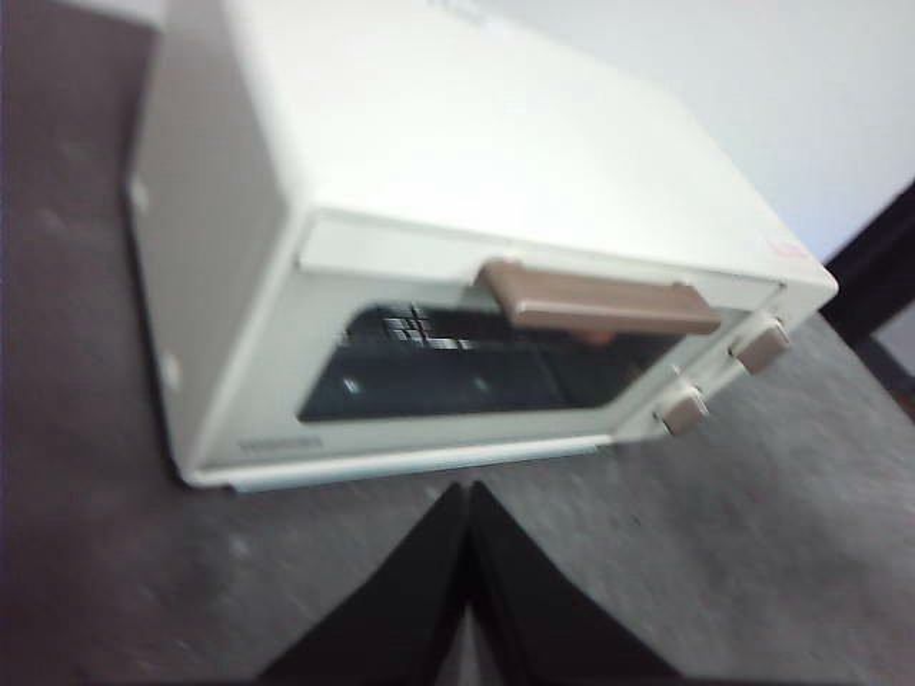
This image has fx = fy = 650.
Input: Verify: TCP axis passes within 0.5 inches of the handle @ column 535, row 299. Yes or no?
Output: No
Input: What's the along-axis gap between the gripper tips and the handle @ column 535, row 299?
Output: About 5.2 inches
